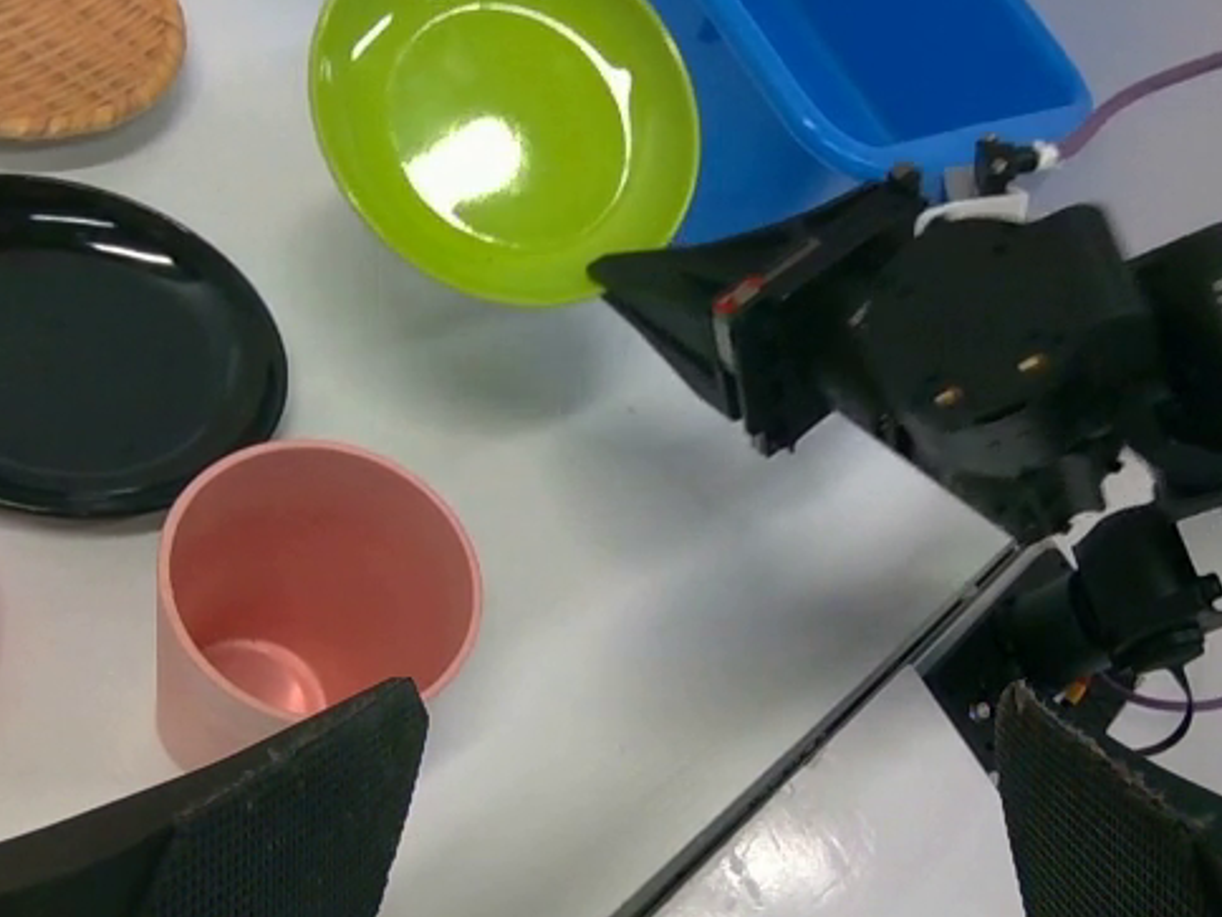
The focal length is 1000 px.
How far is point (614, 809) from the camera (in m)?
0.44
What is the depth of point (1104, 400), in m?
0.27
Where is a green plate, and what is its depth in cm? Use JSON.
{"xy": [503, 114], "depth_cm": 39.3}
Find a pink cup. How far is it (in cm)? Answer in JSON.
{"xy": [319, 574], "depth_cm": 33.6}
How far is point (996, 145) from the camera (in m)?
0.40
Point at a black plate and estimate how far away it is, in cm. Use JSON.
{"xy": [112, 359], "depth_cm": 38.3}
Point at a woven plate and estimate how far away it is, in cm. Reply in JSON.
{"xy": [44, 51], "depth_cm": 41.3}
